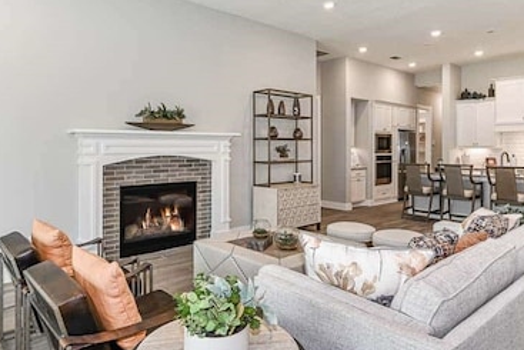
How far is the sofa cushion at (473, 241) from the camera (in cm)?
235.0
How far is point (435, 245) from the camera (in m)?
2.244
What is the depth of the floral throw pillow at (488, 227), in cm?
272.9
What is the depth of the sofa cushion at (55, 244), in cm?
229.3
